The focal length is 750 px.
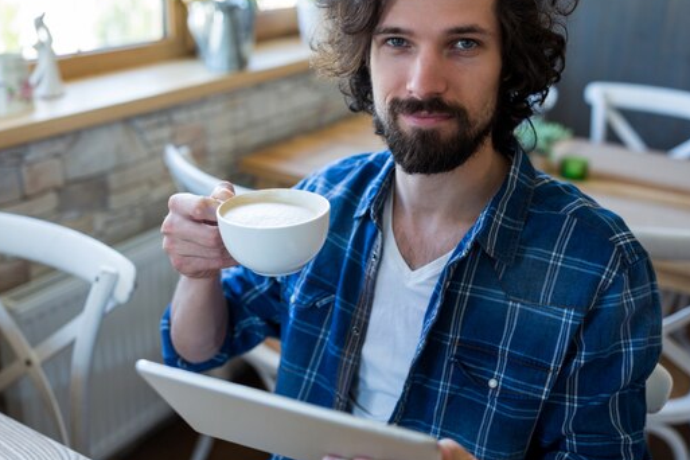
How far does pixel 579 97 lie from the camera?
3.46 meters

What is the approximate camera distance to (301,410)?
0.66m

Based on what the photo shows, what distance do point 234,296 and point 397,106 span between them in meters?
0.42

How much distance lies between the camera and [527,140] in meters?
2.13

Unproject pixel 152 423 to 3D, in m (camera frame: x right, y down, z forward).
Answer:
(-0.52, 0.52, 2.01)

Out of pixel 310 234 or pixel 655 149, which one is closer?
pixel 310 234

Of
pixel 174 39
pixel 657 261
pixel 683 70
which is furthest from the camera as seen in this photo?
pixel 683 70

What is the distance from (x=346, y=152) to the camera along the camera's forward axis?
7.37ft

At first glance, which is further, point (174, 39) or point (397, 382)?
point (174, 39)

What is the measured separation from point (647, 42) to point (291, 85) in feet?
5.67

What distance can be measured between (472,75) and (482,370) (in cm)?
41

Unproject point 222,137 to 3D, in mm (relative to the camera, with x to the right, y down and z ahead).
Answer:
(-351, -264, 2132)

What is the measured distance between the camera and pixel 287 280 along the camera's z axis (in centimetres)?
119

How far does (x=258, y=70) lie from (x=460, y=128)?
4.16ft

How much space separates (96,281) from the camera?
1.21 meters

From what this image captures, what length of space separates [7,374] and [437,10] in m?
1.02

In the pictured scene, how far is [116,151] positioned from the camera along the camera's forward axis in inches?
70.7

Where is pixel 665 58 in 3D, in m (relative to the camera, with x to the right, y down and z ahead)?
(1.36, -0.73, 3.23)

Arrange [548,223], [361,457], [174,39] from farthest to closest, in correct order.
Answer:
[174,39], [548,223], [361,457]

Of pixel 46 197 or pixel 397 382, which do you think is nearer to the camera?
pixel 397 382

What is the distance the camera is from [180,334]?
45.4 inches

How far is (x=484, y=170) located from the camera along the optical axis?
1.11 m

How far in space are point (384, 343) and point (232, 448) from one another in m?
1.17
